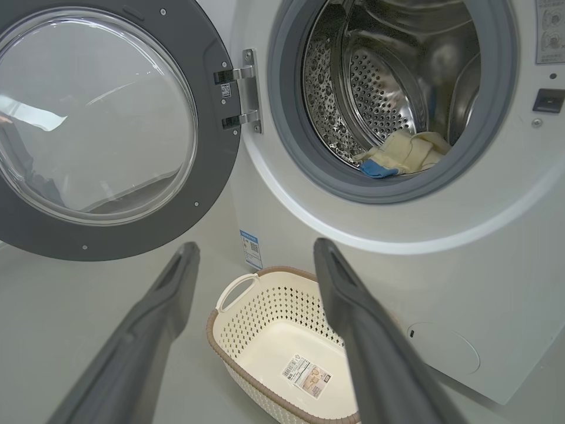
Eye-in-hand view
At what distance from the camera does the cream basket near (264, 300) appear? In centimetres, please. approx. 61.2 cm
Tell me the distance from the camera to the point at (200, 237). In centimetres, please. approx. 97.5 cm
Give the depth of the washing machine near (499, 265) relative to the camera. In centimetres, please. approx. 36.5 cm
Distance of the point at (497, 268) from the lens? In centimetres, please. approx. 36.8 cm
